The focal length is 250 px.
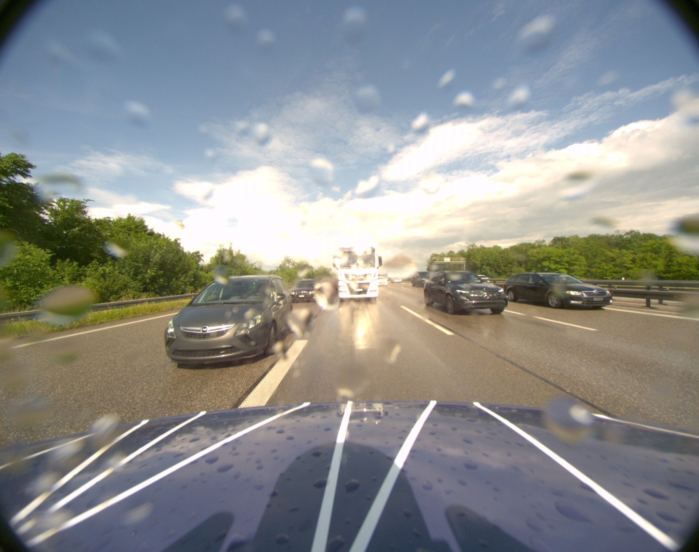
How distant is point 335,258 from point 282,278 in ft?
123

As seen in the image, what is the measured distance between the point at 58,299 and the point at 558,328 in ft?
61.4

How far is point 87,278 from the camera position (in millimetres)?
13520

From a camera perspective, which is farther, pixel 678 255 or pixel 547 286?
pixel 678 255

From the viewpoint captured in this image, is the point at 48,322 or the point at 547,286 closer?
the point at 48,322

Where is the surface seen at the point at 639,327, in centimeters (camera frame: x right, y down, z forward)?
(796, 135, 677)

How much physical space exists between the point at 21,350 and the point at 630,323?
17074 mm

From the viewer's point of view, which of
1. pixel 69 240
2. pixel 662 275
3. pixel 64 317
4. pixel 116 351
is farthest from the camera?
pixel 662 275

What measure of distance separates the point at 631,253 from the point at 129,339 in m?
71.6

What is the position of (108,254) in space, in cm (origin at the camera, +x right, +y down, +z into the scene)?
(-1837, -184, 1857)

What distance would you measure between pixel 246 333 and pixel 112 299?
1516 centimetres

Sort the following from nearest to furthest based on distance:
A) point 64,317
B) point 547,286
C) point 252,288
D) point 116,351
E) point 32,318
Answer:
point 252,288 → point 116,351 → point 32,318 → point 64,317 → point 547,286

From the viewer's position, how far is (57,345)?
6.94m

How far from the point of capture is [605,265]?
4627cm

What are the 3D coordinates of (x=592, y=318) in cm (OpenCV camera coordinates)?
(816, 134, 828)

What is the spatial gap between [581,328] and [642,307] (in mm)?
7195

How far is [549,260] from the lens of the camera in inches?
2081

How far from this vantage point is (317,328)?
25.9 ft

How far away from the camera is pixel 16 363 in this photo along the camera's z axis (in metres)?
5.44

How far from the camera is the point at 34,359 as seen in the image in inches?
226

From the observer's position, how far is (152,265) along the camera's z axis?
1674cm

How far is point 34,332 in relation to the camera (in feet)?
26.1

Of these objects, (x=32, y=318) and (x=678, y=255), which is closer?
(x=32, y=318)
